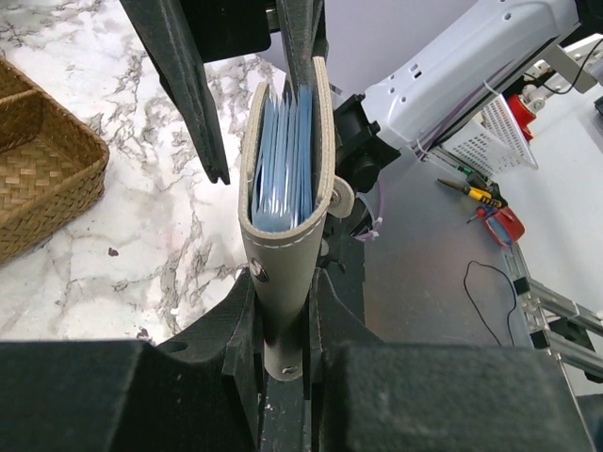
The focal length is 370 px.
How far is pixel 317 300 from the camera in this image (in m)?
0.105

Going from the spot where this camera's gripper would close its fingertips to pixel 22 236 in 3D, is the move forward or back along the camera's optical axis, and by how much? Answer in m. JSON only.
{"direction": "forward", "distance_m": 0.116}

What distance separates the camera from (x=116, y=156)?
38.2 centimetres

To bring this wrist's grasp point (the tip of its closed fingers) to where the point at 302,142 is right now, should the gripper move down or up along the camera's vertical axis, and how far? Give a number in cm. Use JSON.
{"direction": "up", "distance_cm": 4.3}

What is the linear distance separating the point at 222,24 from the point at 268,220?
14.0cm

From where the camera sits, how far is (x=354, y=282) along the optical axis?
1.569 feet

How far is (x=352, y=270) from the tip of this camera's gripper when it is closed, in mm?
347

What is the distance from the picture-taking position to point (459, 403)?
1.17 inches

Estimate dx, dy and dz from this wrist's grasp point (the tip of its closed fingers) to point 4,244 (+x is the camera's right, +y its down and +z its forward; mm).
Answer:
(-202, -9, 104)

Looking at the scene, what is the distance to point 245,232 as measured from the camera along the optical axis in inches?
3.25

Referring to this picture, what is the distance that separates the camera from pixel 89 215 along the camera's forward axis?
336 millimetres

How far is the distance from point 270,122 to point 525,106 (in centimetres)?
141.2

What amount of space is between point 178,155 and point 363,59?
0.418m

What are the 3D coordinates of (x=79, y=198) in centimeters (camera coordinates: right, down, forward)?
(-18.5, -2.7, 30.1)

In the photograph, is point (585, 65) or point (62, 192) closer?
point (62, 192)

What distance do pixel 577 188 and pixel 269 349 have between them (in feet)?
8.871

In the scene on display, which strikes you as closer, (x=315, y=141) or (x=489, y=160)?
(x=315, y=141)

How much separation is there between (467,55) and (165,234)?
1.104 ft

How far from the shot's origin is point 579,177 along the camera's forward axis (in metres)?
2.242

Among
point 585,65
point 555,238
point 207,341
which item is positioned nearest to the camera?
point 207,341

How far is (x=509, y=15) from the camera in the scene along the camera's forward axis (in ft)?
1.047

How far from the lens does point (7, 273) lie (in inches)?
10.93

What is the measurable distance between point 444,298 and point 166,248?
0.419 metres

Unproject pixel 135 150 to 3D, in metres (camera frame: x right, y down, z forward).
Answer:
(-0.185, -0.087, 0.400)

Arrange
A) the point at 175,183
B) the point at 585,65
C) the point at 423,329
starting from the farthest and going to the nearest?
the point at 585,65 > the point at 423,329 > the point at 175,183

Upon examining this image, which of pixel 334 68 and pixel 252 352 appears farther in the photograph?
pixel 334 68

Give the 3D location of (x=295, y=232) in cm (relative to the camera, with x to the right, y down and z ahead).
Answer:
(-0.2, 0.0, 8.0)
